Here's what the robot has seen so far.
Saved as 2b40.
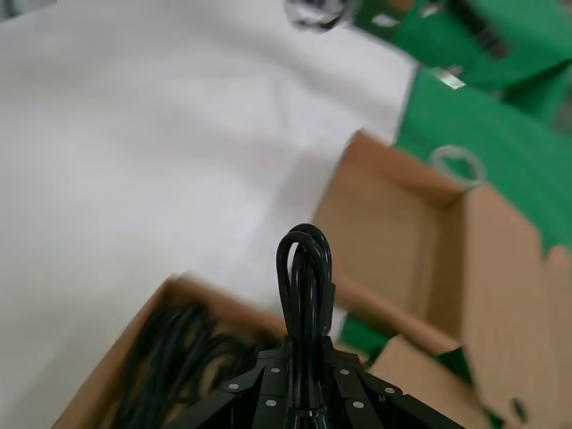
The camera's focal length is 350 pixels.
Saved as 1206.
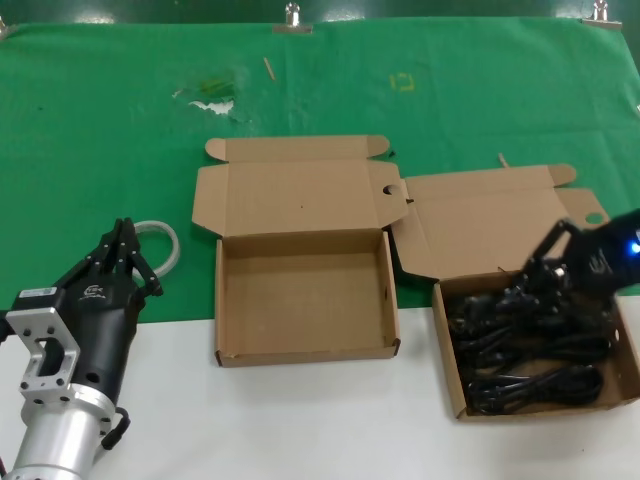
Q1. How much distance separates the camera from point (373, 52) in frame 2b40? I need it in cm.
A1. 77.5 cm from the camera.

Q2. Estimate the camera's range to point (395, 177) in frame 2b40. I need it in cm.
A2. It's 52.3 cm away.

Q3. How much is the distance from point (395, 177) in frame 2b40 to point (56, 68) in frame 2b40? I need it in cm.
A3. Just about 49.7 cm.

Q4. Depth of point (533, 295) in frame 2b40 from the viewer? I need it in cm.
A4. I'd say 46.5 cm.

